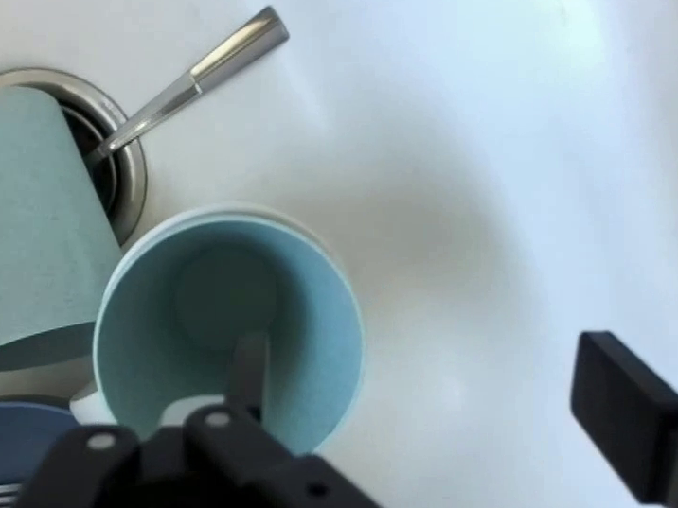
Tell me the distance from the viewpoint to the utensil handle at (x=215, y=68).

approx. 38.1cm

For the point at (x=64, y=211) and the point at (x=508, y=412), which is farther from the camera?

the point at (x=508, y=412)

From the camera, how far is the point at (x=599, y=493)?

approx. 39.9cm

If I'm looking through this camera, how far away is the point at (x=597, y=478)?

approx. 39.7cm

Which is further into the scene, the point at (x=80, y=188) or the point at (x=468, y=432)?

the point at (x=468, y=432)

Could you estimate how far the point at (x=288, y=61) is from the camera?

approx. 38.4cm

